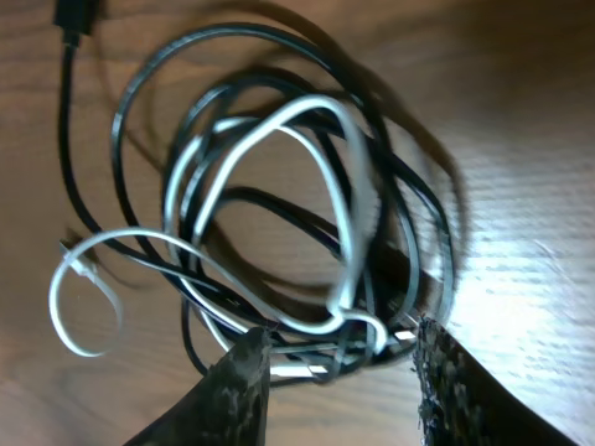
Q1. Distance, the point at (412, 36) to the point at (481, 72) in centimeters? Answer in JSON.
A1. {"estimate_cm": 2.5}

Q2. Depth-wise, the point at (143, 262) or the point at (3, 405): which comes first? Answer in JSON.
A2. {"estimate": "point at (143, 262)"}

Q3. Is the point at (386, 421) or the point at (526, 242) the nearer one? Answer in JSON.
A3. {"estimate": "point at (526, 242)"}

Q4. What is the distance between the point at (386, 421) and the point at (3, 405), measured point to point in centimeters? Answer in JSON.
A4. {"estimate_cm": 48.3}

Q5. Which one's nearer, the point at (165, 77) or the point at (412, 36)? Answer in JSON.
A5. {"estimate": "point at (412, 36)"}

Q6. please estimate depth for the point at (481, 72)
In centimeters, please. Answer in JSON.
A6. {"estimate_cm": 11.8}

